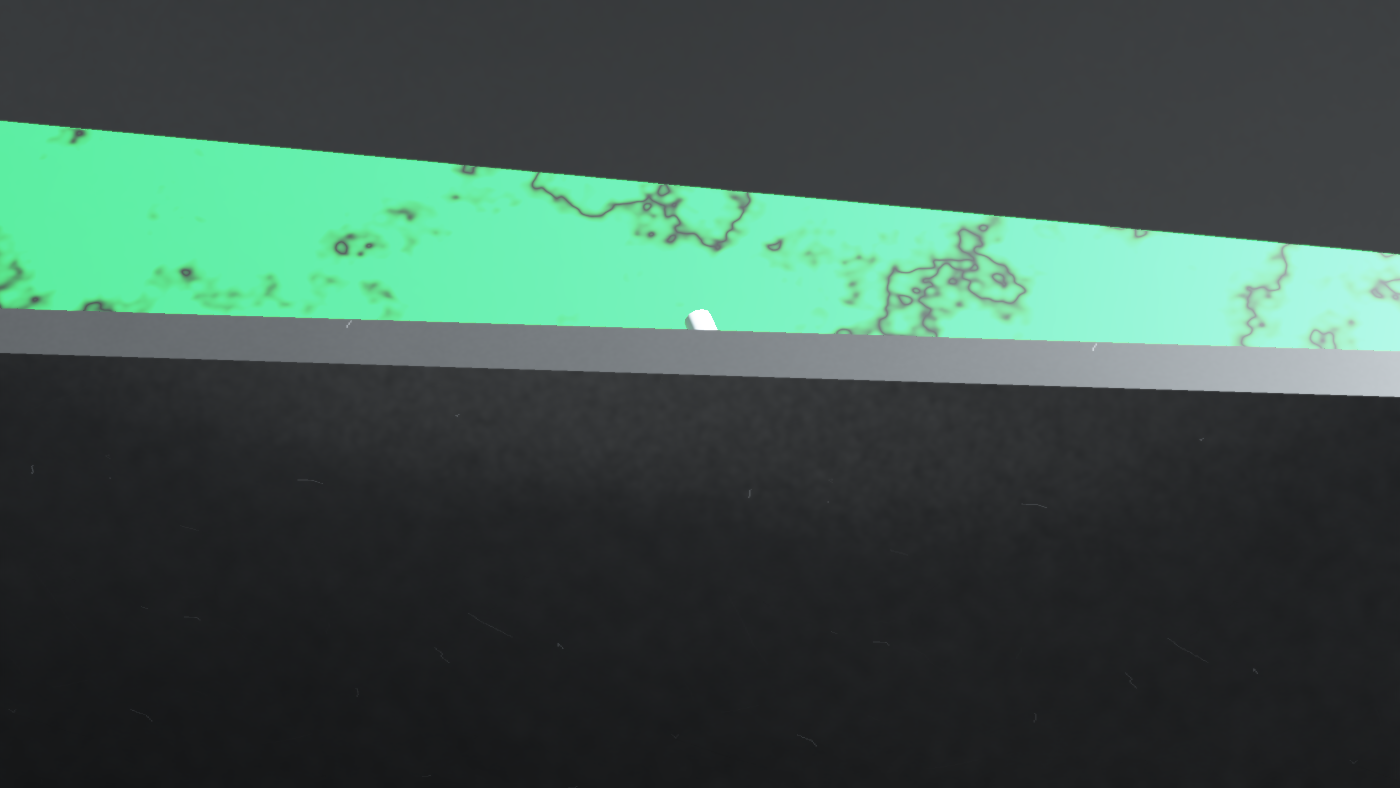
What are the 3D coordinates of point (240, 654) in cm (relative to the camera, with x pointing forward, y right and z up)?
(55.9, -6.5, -3.7)

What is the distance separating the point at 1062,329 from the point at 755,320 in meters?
0.052

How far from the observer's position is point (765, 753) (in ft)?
1.866

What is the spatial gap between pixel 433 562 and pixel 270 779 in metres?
0.061

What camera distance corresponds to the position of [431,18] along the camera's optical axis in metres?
1.840

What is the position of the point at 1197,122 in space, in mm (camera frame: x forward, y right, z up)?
(1780, 223, 122)

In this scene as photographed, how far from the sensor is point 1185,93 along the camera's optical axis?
5.879 feet

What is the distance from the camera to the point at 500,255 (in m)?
0.683

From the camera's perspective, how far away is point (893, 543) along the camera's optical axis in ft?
1.738

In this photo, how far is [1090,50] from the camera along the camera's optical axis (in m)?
1.812

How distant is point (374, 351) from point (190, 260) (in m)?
0.181

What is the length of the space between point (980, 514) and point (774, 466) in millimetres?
28

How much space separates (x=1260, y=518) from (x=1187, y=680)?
3.7 cm

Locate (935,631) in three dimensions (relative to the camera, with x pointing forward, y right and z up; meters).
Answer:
(0.544, 0.032, -0.033)

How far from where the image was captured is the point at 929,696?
1.822ft

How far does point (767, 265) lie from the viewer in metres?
0.680

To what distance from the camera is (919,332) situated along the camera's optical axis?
66.9 cm

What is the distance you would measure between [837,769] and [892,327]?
119 millimetres
